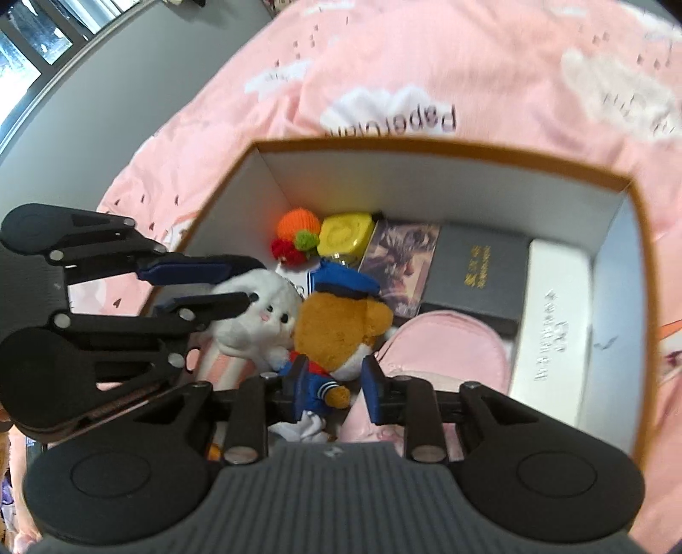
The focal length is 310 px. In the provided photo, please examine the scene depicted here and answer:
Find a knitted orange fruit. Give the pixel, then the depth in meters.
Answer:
(296, 224), 0.283 meters

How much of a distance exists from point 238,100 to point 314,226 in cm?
33.0

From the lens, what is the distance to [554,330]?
177 millimetres

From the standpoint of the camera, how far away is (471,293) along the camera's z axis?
0.686 feet

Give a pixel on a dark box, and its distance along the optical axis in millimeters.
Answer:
(477,272), 214 millimeters

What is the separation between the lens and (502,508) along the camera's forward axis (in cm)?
3.9

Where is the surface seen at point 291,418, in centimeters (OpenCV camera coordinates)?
(-1.3, 3.9, 8.8)

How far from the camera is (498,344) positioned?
0.176m

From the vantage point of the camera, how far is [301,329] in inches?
8.14

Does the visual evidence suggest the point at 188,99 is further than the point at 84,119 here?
Yes

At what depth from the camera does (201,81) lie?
126.7cm

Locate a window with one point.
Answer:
(38, 33)

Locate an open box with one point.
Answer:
(426,147)

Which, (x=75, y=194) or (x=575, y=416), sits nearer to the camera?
(x=575, y=416)

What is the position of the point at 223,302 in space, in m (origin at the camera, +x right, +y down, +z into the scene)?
(-0.062, 0.009, 0.171)

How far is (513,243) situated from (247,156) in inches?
8.81

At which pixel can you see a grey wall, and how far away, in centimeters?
(106, 106), 93.1 centimeters

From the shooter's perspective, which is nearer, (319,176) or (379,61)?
(319,176)

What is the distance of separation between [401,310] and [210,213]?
0.530 ft

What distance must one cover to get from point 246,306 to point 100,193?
135.3 cm

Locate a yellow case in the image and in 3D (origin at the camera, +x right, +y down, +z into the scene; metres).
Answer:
(343, 232), at (0.008, -0.046, 0.276)

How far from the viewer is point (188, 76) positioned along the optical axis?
1.195 metres

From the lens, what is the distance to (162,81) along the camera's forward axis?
109.9 centimetres
